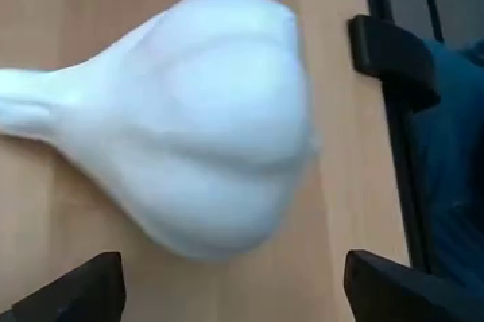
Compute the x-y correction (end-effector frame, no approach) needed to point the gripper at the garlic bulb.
1.4 cm to the left / 3.5 cm up
